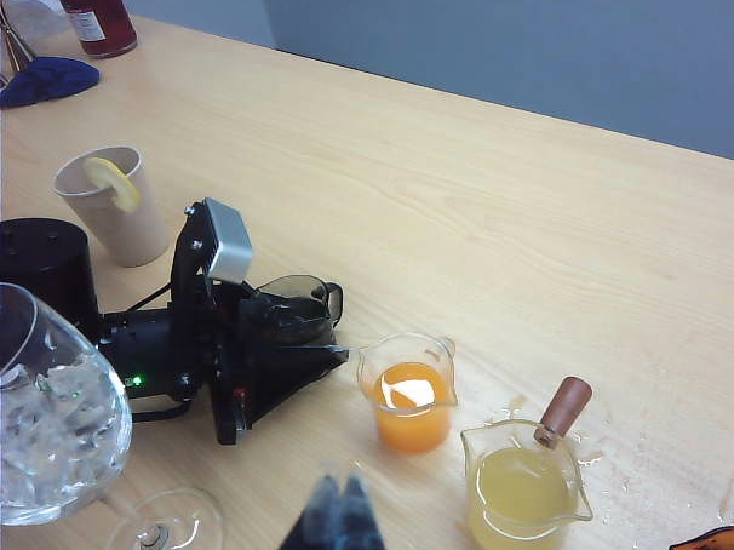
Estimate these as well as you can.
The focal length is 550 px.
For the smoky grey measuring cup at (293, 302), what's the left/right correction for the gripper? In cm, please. left by 7.2 cm
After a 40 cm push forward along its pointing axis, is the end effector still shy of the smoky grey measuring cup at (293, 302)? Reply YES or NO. NO
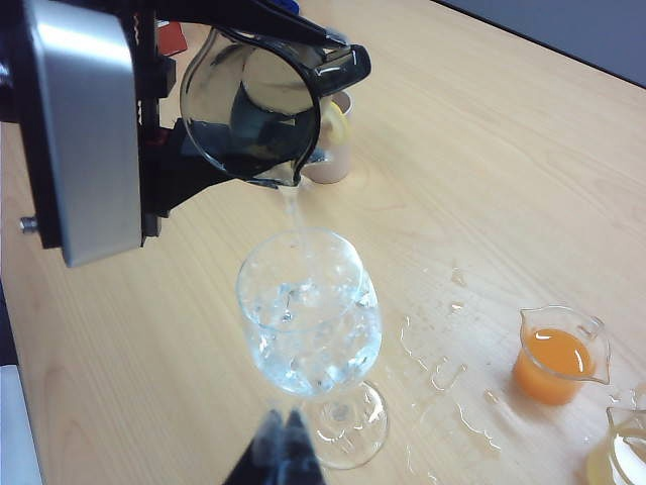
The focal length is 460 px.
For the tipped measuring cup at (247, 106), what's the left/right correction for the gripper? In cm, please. left by 3.0 cm
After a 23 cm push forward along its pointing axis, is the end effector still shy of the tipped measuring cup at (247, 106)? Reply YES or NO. NO
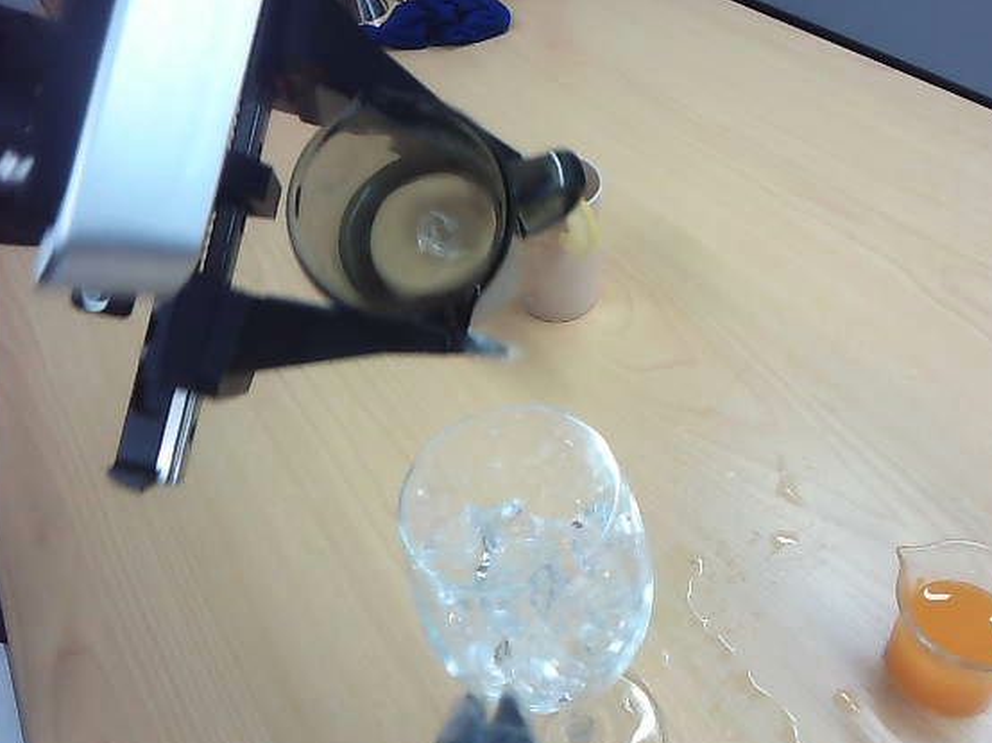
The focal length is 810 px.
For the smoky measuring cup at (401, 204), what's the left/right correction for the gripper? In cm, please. left by 4.0 cm
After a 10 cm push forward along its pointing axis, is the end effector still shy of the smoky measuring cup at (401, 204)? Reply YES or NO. YES
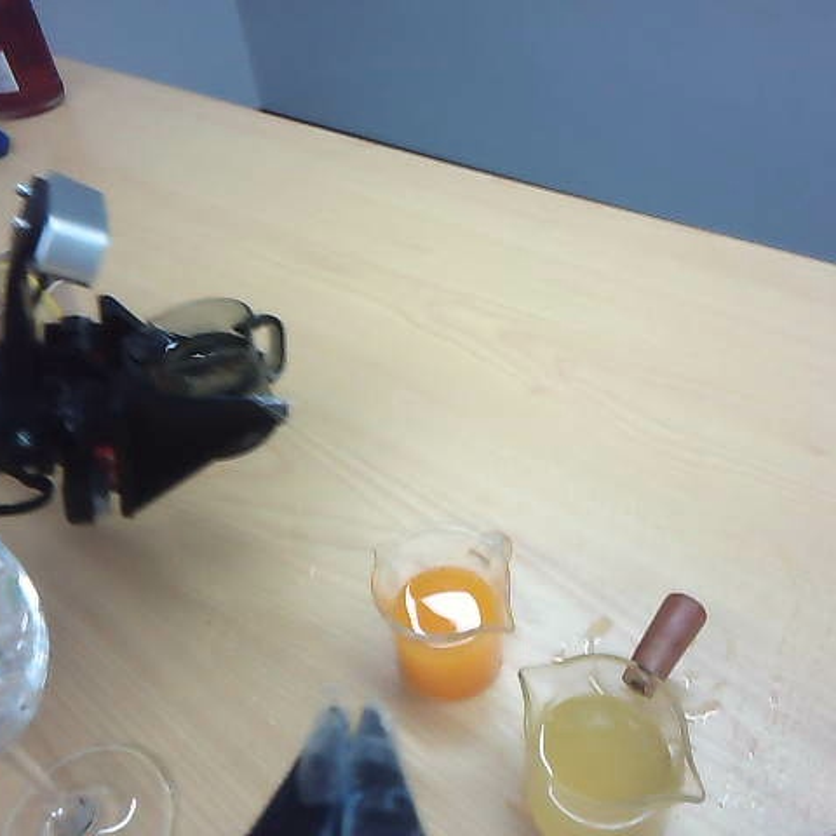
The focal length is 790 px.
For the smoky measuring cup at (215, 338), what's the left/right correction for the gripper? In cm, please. left by 10.0 cm
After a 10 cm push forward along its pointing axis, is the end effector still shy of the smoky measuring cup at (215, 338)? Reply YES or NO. YES
